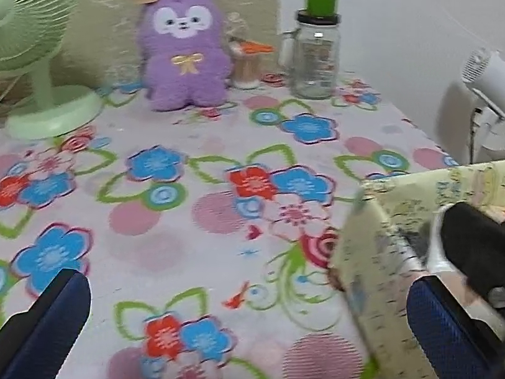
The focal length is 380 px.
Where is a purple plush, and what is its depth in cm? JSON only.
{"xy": [188, 66], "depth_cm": 56.8}
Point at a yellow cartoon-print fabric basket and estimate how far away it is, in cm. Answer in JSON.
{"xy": [374, 263], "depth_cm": 23.5}
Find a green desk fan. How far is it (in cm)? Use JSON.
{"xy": [2, 2], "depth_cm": 36.4}
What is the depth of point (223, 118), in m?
0.568
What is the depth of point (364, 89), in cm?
68.3
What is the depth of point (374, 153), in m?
0.489
